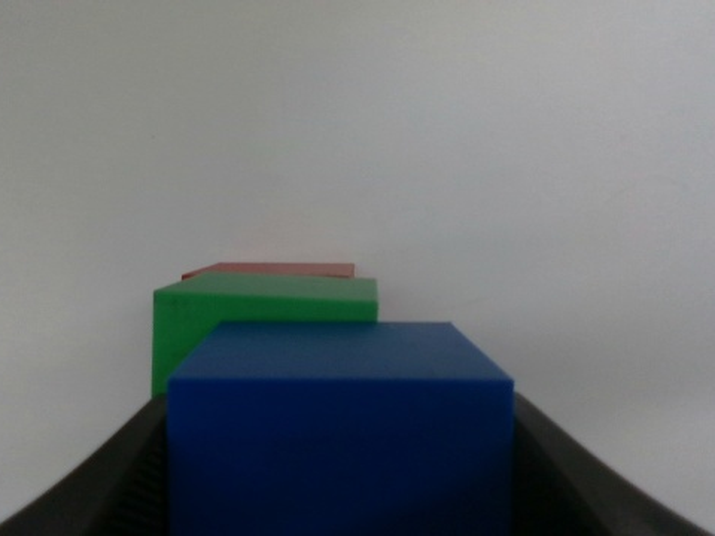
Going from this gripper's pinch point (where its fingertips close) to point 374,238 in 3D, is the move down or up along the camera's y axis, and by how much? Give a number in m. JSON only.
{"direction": "up", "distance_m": 0.042}

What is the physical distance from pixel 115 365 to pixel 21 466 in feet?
0.168

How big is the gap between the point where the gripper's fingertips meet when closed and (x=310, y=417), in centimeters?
1.6

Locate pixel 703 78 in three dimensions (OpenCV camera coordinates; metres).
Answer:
(0.119, -0.066, 0.243)

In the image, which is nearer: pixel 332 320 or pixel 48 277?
pixel 332 320

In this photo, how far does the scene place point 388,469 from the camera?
108 mm

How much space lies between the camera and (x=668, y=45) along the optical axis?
241 millimetres

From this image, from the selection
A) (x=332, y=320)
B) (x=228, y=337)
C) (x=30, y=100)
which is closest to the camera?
(x=228, y=337)

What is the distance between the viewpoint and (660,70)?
24.2 cm

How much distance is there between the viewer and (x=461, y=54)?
23.9cm

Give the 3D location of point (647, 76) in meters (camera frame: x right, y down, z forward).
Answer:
(0.100, -0.066, 0.242)

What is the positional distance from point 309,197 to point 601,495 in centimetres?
16.6

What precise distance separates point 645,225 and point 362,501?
17.9cm

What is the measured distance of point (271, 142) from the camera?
237 mm

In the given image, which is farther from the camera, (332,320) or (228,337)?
(332,320)

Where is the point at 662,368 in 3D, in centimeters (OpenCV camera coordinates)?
(11.0, 3.6, 25.3)

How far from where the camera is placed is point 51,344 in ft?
0.777

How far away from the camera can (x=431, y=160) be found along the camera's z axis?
0.787ft

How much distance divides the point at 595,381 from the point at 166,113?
182 millimetres

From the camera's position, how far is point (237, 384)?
0.104 m

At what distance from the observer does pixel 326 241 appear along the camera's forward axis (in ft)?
0.787

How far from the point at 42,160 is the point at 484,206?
158mm

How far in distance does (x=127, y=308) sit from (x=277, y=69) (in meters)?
0.101

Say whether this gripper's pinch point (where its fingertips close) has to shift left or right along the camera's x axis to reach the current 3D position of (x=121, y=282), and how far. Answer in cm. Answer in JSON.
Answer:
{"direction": "left", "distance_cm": 8.3}

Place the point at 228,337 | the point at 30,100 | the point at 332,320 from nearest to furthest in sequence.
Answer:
the point at 228,337
the point at 332,320
the point at 30,100

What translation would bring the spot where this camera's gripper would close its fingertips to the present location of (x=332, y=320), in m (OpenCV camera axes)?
(-0.004, -0.019, 0.040)
